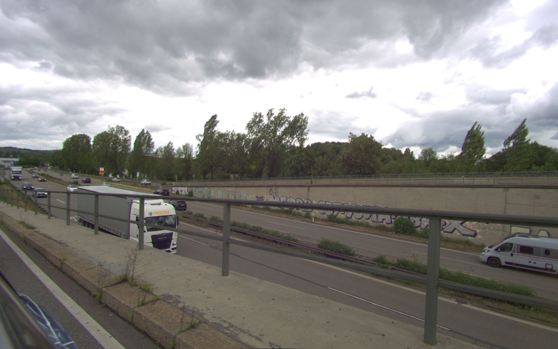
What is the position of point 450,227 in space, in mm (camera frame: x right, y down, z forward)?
(17745, 5267, 29273)

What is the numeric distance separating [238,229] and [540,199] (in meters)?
26.8

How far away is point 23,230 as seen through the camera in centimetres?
813

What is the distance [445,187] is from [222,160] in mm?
46115

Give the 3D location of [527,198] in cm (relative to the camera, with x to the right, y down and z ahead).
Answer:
(2215, 209, 2540)

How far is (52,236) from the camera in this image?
23.1 ft

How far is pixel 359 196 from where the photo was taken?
3584 centimetres

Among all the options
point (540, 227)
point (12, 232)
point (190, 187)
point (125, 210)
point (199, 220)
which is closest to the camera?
point (12, 232)

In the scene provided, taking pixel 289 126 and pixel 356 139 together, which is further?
pixel 289 126

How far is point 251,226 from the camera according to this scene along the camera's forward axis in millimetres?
34114

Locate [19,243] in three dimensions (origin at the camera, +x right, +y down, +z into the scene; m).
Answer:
(-6.24, 1.67, 7.08)

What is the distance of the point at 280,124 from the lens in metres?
62.3

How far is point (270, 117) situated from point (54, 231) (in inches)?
2515

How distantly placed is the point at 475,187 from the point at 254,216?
2667 cm

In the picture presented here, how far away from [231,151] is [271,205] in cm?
2524

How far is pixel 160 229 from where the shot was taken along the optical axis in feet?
71.3

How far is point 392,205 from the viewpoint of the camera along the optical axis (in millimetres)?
33045

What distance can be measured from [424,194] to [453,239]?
4964 mm

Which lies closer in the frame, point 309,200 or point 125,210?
point 125,210

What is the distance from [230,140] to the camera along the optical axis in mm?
63870

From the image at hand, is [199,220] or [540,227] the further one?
[199,220]

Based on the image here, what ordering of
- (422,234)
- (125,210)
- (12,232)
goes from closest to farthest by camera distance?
(12,232) → (125,210) → (422,234)

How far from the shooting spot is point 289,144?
66.9 metres
